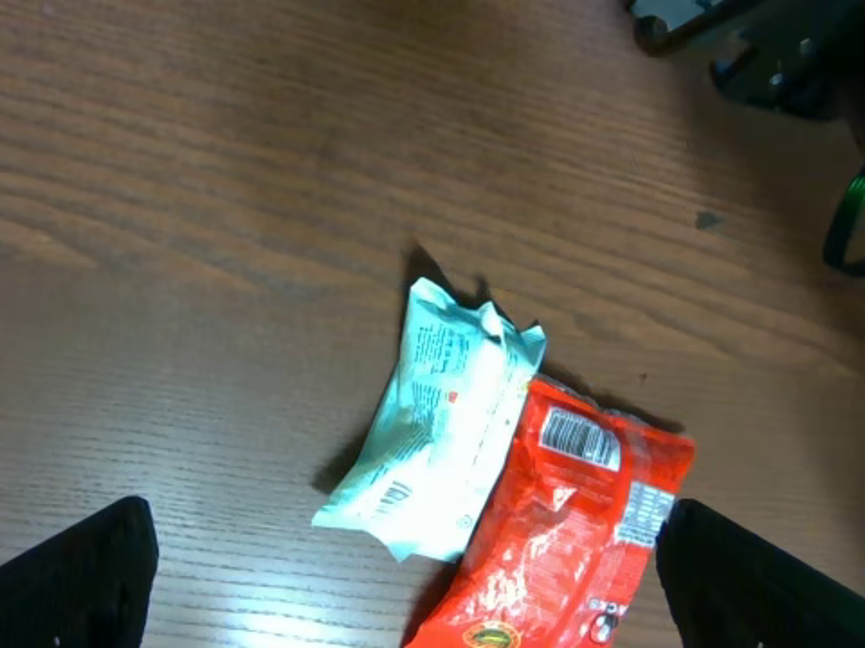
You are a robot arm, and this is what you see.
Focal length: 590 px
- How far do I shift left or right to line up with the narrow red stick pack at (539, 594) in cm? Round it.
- 7 centimeters to the right
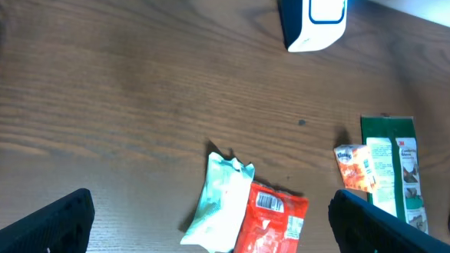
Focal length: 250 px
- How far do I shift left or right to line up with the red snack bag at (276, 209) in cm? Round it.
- 10 centimeters to the right
